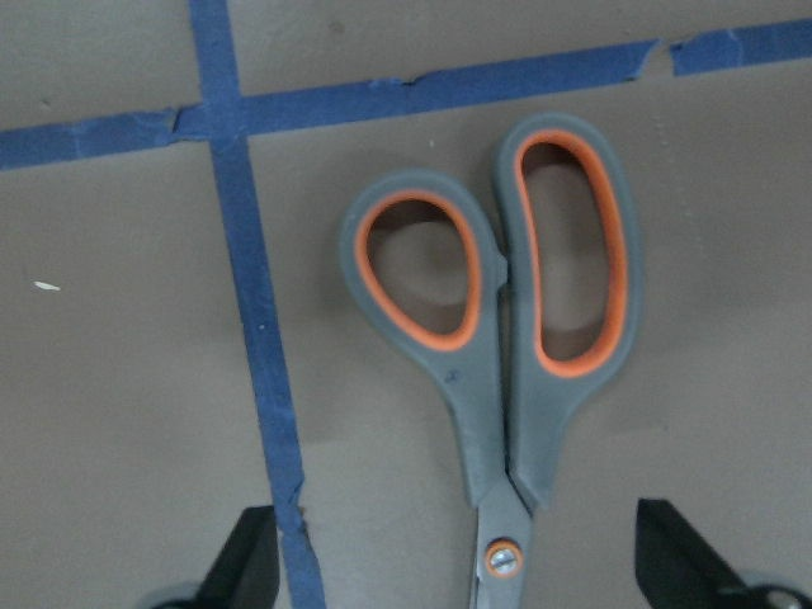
the scissors at (509, 438) side-to-side offset: 1.7 cm right
